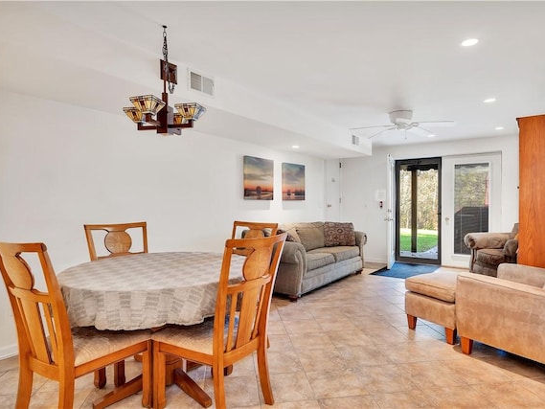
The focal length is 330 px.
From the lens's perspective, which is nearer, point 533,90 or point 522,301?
point 522,301

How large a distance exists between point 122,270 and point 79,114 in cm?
173

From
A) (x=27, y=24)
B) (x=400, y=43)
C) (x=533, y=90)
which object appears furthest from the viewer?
(x=533, y=90)

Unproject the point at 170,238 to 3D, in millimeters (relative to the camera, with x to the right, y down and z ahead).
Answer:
(-1179, 399, 3903)

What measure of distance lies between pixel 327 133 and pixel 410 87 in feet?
5.41

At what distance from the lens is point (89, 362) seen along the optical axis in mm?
1708

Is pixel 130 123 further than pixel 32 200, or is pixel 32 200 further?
pixel 130 123

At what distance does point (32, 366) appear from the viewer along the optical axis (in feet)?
5.81

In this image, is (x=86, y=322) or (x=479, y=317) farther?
(x=479, y=317)

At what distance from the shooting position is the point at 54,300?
160 centimetres

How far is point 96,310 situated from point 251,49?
206 cm

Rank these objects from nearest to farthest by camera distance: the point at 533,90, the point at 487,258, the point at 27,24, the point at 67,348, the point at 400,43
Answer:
the point at 67,348 < the point at 27,24 < the point at 400,43 < the point at 533,90 < the point at 487,258

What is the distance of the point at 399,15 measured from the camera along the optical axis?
2062 millimetres

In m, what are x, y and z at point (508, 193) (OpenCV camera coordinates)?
(4.06, -0.18, 5.59)

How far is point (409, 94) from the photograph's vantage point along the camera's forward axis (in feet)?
11.5

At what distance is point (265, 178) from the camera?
5289 mm

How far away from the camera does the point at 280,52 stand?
261 cm

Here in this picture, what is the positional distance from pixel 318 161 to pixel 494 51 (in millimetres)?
4358

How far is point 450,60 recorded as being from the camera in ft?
8.84

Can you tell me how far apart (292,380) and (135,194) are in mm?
2404

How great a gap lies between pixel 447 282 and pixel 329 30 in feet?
7.71

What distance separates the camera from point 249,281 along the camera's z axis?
1.82 metres

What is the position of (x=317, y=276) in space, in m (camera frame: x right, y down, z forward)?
(0.61, 0.97, 4.49)
